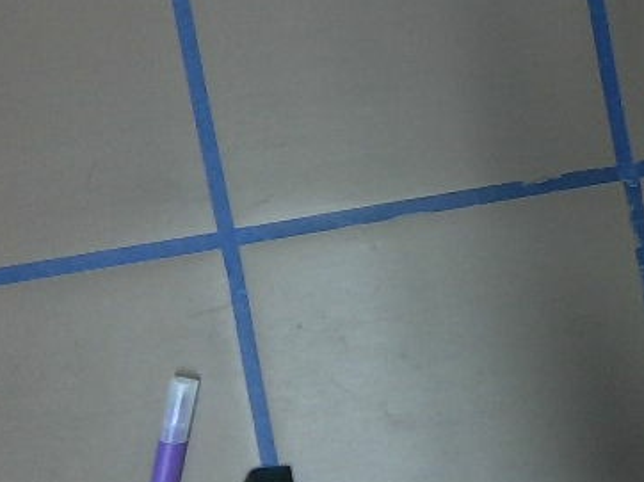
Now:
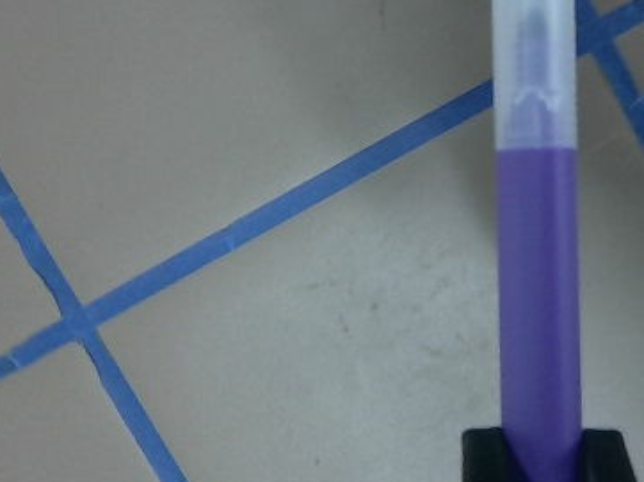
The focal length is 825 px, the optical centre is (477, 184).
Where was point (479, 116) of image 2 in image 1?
[138, 265]
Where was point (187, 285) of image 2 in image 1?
out of view
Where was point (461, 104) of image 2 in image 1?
[129, 253]
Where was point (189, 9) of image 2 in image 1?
out of view
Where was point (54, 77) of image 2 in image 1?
out of view
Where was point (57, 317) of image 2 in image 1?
out of view
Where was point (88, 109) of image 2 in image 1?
out of view
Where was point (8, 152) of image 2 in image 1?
out of view
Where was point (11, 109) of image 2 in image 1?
out of view
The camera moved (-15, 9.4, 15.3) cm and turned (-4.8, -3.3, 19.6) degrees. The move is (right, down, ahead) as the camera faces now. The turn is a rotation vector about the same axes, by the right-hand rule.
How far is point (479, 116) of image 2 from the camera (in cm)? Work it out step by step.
Match in image 1: (138, 265)
Lens distortion: small
Without the rotation = (138, 265) rotated by (4.8, 3.3, -19.6) degrees = (228, 294)
Parallax in x = 228 - 479 = -251 px
Pixels from centre = 228 - 477 = -249 px
Depth = (focal length * move right - pixels from centre * move ahead) / parallax = (825 * (-15) - (-249) * 15.3) / (-251) = (-12375 - (-3809.7)) / (-251) = -8565.3 / (-251) = 34.1 cm
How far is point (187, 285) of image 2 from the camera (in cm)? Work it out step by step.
Match in image 1: out of view, so can't triangulate
Depth: about 35.0 cm
